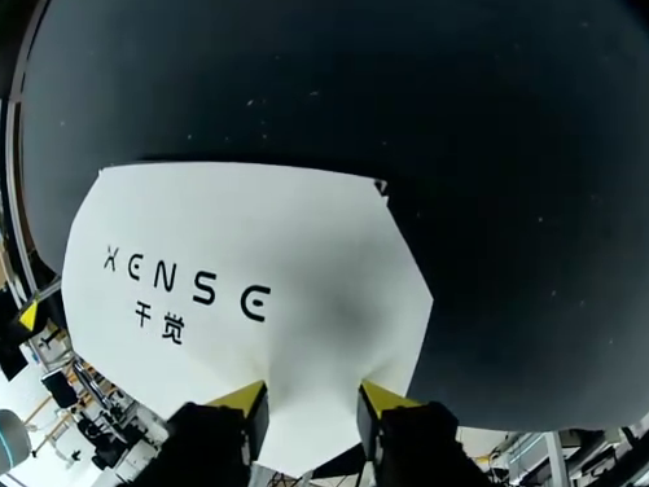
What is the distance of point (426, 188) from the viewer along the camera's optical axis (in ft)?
0.452

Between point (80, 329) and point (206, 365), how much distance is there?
0.390ft

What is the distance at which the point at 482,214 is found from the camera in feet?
0.435

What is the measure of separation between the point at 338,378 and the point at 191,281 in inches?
3.16

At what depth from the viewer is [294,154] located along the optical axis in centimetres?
15.1

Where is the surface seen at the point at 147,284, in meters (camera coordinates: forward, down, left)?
(0.121, 0.019, 0.094)

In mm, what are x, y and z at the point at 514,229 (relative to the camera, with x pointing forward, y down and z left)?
(129, -12, -109)

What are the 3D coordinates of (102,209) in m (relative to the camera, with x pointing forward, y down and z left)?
(0.138, -0.029, 0.148)

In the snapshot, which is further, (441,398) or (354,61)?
(441,398)

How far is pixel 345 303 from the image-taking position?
106 mm

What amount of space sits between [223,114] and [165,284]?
110 millimetres

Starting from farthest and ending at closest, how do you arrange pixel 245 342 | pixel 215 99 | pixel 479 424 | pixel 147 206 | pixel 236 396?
pixel 479 424 > pixel 215 99 > pixel 147 206 > pixel 245 342 > pixel 236 396

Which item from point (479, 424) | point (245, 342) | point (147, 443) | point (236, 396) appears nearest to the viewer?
point (236, 396)

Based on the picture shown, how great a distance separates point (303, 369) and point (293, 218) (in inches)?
2.49

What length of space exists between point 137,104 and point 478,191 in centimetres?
25.3

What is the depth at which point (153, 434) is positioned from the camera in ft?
8.616

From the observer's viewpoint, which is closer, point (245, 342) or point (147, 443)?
point (245, 342)

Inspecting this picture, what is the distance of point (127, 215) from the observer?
13.2cm

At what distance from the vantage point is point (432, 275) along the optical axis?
5.98 inches

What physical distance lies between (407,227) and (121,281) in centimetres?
16.8

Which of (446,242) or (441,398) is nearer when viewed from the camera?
(446,242)

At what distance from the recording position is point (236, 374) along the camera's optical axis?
0.106m

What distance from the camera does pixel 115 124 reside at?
17.7cm
